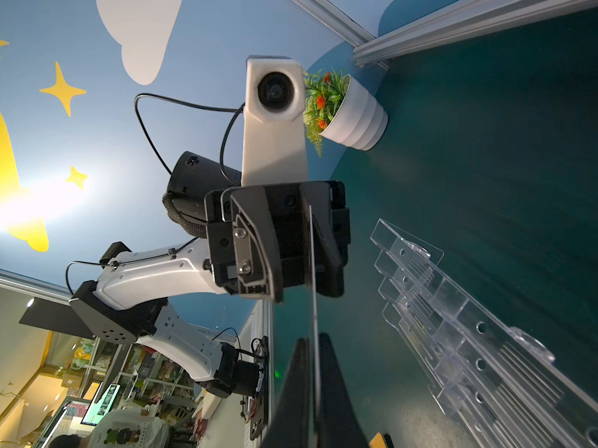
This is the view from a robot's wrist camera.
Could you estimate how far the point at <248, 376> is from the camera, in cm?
62.6 centimetres

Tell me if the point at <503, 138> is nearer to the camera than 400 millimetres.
Yep

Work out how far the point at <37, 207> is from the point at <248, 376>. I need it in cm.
73.9 centimetres

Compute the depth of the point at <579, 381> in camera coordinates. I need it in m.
0.172 metres

